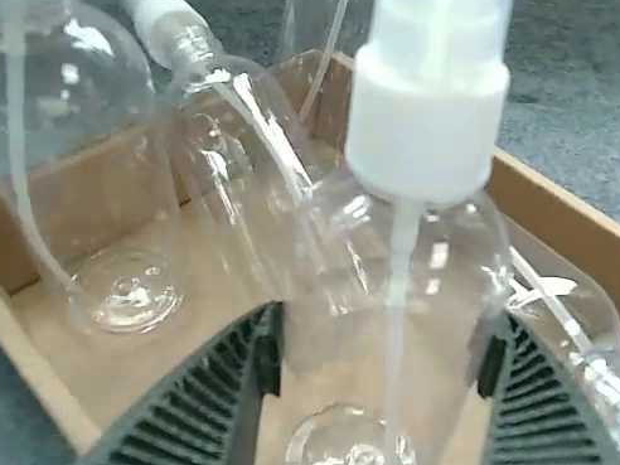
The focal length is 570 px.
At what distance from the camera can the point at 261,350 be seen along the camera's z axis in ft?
0.357

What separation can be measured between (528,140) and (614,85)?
0.082m

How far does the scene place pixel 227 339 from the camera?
0.107m

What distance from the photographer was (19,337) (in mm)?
137

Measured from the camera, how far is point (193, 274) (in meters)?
0.197

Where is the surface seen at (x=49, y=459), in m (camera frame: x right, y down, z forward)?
(-0.068, 0.060, 0.157)

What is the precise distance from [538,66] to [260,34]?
0.507 ft

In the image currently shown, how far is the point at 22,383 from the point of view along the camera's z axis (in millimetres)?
170

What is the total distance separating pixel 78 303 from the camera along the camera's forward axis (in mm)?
182

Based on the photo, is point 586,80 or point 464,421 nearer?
point 464,421

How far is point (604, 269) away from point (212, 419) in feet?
0.453

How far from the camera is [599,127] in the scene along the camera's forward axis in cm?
27.3

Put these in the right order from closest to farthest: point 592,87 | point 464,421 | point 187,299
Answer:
point 464,421, point 187,299, point 592,87

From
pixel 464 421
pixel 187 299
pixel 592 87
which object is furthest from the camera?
pixel 592 87

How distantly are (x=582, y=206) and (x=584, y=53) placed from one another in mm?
191

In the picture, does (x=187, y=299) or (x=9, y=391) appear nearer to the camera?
(x=9, y=391)

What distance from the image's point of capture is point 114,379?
0.560ft

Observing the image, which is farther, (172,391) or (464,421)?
(464,421)

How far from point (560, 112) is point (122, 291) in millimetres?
222

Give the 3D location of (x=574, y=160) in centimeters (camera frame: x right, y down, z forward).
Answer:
(12.2, -3.3, 25.5)

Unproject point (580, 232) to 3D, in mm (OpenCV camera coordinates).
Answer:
(85, 0, 175)

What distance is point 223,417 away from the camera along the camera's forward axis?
91 mm

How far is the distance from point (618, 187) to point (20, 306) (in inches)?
9.37
